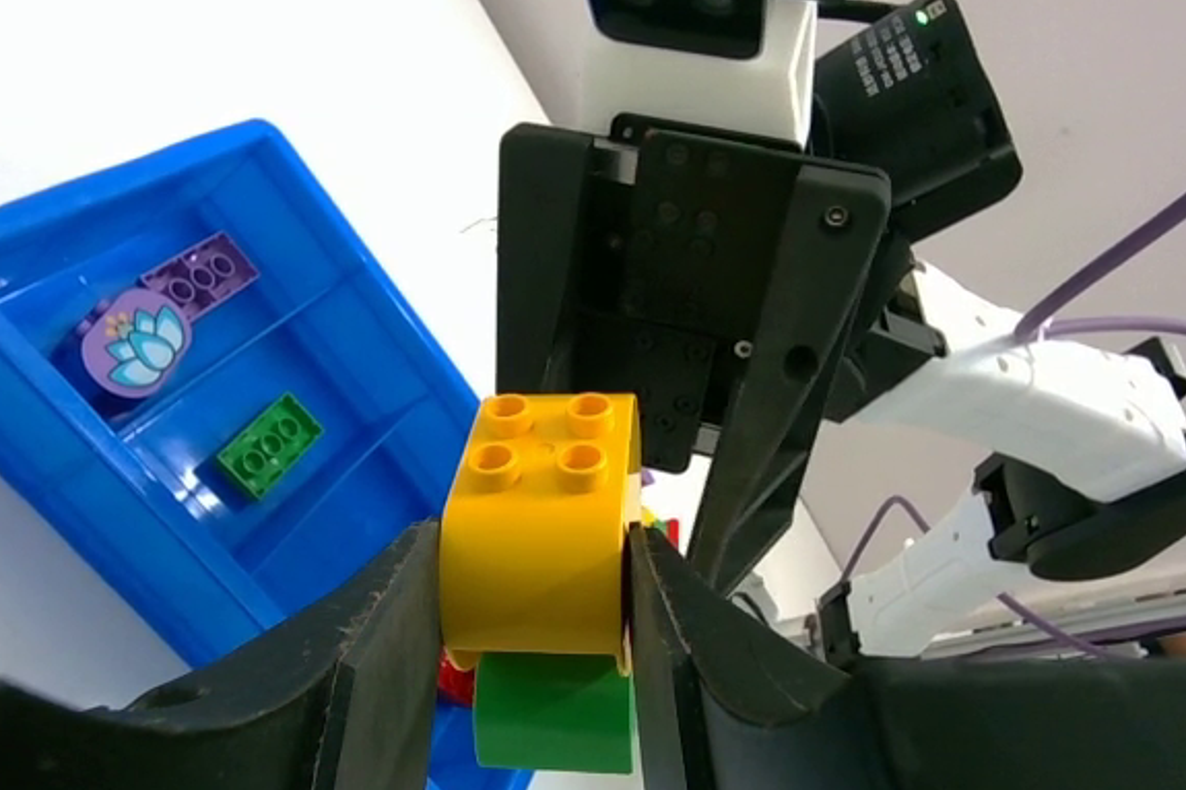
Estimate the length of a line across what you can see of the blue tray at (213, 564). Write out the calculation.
True span: about 20.5 cm
Opposite edges: (23, 494), (361, 244)
Apparent span = sqrt((361 - 23)^2 + (494 - 244)^2) = 420 px
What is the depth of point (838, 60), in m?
0.25
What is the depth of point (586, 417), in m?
0.15
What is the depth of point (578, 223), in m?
0.20
